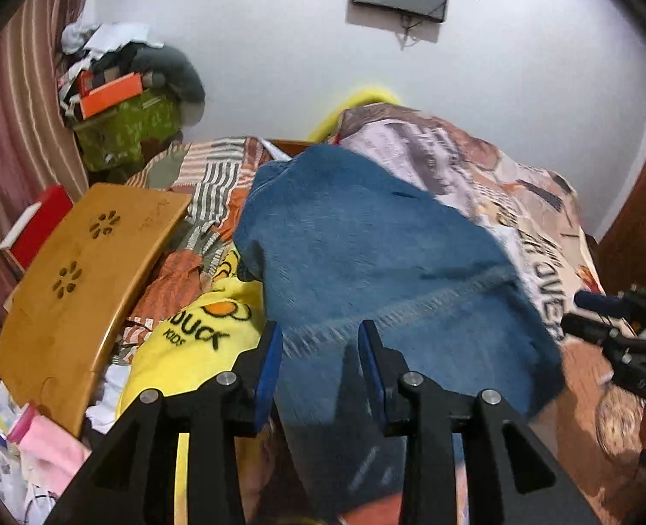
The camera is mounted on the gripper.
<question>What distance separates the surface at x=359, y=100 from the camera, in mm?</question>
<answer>about 1063mm</answer>
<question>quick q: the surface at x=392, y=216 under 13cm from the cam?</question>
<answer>nope</answer>
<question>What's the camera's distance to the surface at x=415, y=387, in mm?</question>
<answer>about 71mm</answer>
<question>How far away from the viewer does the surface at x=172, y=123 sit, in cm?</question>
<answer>about 104.4cm</answer>
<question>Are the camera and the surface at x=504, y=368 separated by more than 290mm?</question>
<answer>nope</answer>
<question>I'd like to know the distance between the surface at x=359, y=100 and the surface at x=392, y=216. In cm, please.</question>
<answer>about 113.7cm</answer>
